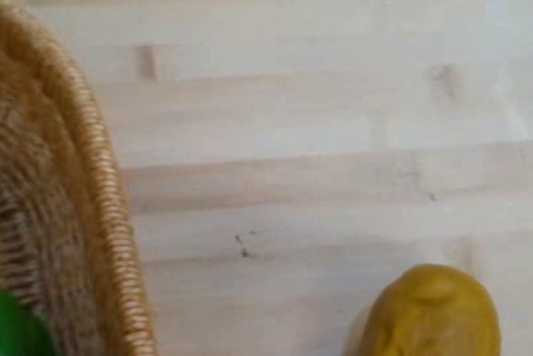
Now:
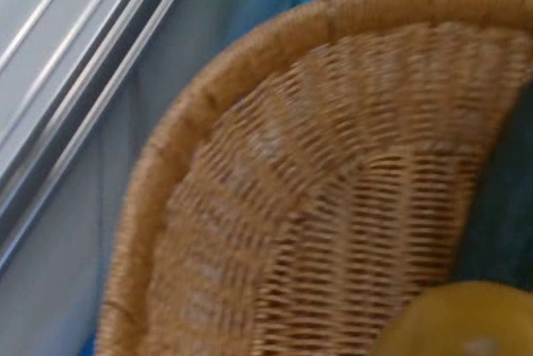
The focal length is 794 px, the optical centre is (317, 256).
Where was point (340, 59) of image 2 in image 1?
out of view
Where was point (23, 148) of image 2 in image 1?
out of view
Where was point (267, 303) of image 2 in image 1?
out of view
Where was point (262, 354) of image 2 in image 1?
out of view
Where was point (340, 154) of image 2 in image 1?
out of view
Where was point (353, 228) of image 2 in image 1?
out of view
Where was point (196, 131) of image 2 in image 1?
out of view
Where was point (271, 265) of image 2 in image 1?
out of view
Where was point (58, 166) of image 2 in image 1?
out of view
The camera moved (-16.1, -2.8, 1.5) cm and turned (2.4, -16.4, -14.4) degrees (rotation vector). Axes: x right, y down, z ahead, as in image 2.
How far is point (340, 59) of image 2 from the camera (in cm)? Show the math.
Same point in image 1: out of view, so can't triangulate
Depth ≈ 38.4 cm
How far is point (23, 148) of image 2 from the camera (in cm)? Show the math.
Same point in image 1: out of view, so can't triangulate
Depth ≈ 47.6 cm
